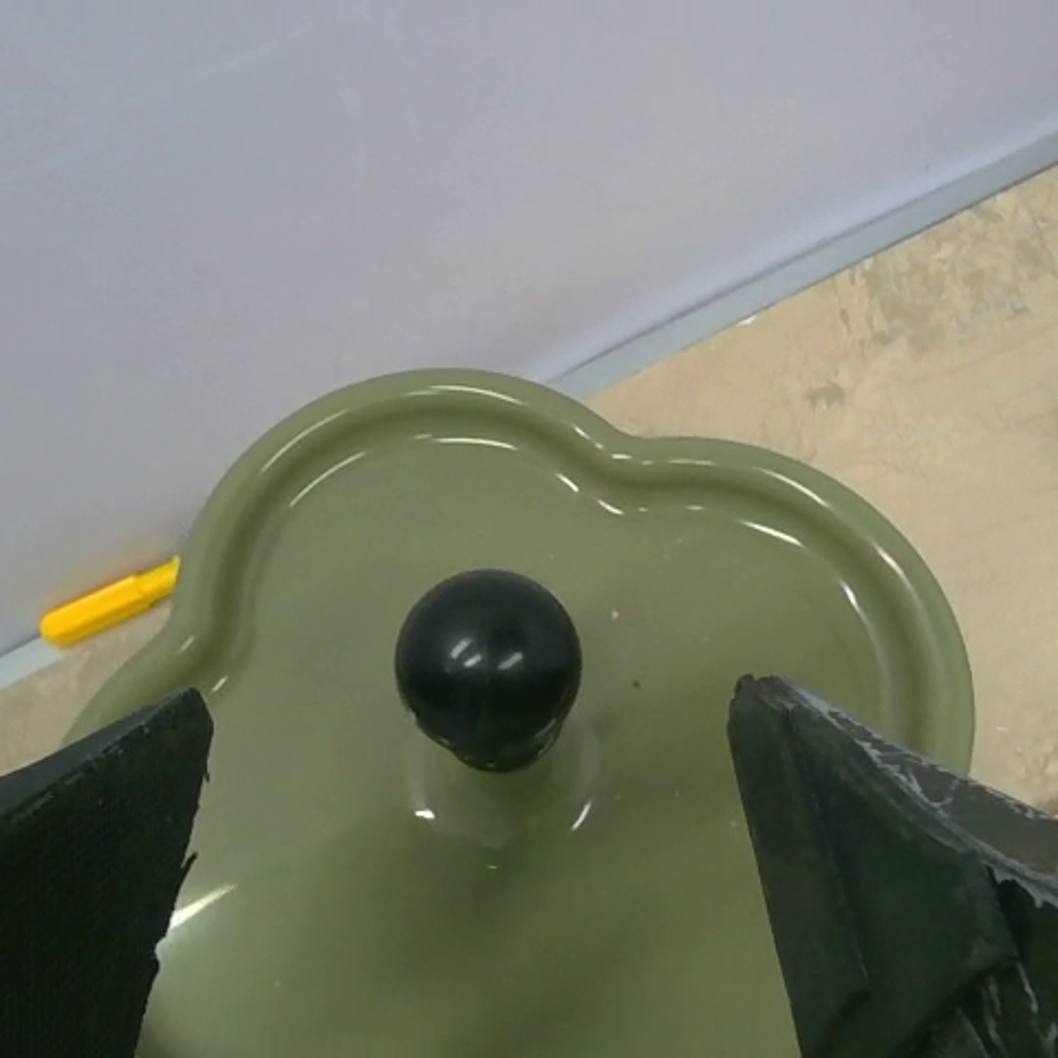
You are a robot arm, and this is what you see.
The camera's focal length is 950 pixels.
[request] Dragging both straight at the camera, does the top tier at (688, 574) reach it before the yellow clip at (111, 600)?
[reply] yes
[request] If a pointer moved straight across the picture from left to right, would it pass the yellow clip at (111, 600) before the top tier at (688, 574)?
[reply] yes
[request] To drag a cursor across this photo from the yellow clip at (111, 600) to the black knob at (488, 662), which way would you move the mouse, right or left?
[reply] right
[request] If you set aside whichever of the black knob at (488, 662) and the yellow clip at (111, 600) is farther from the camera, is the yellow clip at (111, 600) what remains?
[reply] no
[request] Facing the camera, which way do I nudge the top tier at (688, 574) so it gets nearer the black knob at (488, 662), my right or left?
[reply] right
